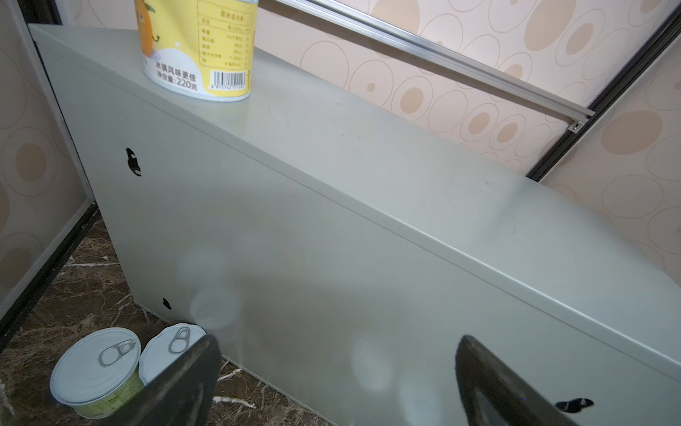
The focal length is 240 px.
Which way is the green can @ (98, 372), left or right of the gripper jaws?
Left.
Along the approach direction, how far is the green can @ (98, 372) past the fingertips, in centimetres?
Roughly 10.7 cm.
